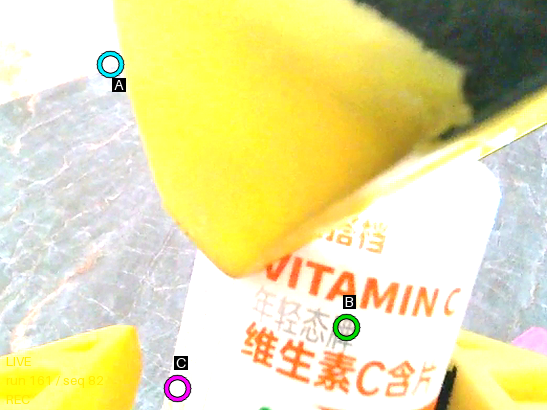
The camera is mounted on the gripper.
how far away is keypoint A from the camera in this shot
Approx. 0.484 m
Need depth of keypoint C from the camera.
Approx. 0.069 m
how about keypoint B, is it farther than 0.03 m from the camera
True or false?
True
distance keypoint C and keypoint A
Approx. 0.495 m
